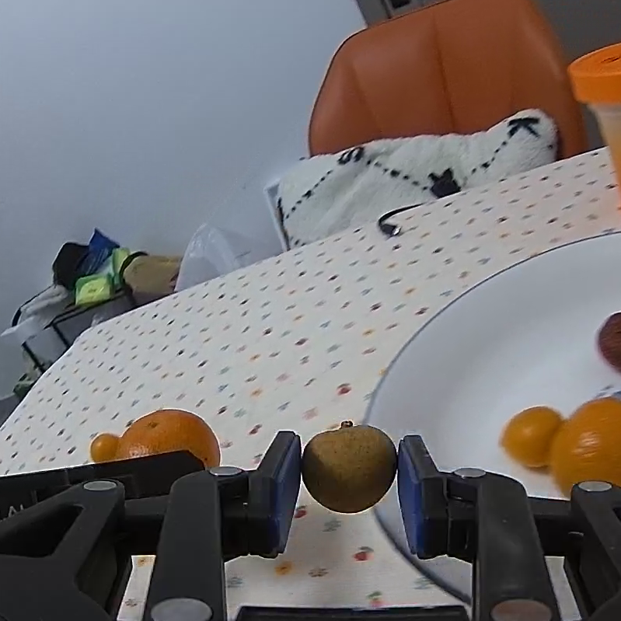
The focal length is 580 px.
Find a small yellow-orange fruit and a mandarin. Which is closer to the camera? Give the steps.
Small yellow-orange fruit: pixel (532, 434), depth ≈ 21.2 cm
Mandarin: pixel (605, 444), depth ≈ 17.4 cm
Comparison: 17.4 < 21.2
Answer: mandarin
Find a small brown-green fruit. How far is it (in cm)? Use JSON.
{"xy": [347, 467], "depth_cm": 13.0}
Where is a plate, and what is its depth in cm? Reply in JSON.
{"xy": [462, 331], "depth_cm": 27.7}
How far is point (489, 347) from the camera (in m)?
0.275
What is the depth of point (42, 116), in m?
1.767
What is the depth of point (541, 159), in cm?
74.7
